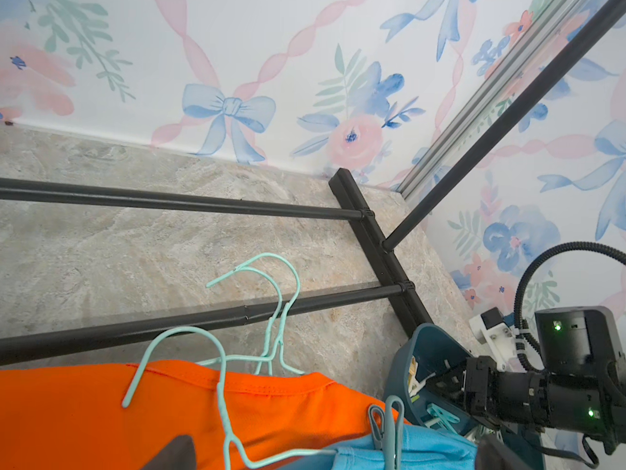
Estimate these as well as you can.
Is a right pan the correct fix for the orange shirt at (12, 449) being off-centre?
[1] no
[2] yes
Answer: 1
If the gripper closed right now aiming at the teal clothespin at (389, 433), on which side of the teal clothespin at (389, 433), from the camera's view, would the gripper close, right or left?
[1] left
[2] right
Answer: 1
